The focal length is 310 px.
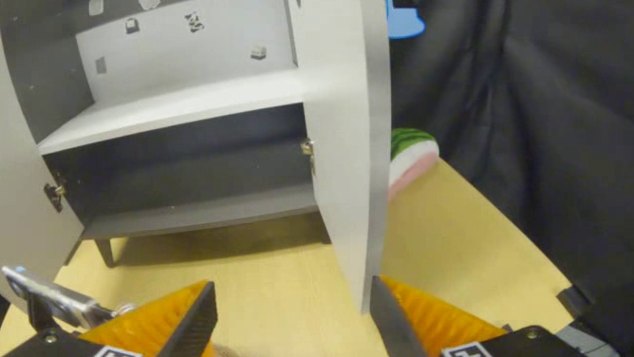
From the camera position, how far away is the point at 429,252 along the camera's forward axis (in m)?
0.540

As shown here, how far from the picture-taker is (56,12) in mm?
369

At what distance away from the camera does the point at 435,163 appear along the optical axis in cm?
76.7

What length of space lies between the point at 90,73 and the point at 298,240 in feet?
2.170

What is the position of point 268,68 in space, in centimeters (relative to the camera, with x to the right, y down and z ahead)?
(-10.9, -28.4, 64.3)

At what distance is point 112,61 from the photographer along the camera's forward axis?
53.5 cm

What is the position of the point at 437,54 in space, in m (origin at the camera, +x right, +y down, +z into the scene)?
(0.349, -0.389, 0.743)

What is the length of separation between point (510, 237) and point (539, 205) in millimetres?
539

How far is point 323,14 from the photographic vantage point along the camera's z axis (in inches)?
8.33

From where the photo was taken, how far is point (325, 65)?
25.2cm

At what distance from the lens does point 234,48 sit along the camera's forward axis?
0.600m

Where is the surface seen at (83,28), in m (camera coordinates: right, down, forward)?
(-0.539, -0.394, 0.461)

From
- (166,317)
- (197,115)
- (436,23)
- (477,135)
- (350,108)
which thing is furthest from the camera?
(477,135)

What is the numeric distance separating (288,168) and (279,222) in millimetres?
134

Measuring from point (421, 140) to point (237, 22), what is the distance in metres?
0.501

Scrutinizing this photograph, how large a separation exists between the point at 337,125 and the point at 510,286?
1.527 feet

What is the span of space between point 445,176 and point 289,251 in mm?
440

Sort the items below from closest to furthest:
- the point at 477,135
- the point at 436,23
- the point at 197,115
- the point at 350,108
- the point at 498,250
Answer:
1. the point at 350,108
2. the point at 197,115
3. the point at 498,250
4. the point at 436,23
5. the point at 477,135

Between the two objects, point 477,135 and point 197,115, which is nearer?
point 197,115

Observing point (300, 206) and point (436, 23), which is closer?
point (300, 206)

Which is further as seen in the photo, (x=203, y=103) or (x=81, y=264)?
(x=81, y=264)

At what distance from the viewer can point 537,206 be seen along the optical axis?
0.886 m

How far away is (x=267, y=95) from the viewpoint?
426mm
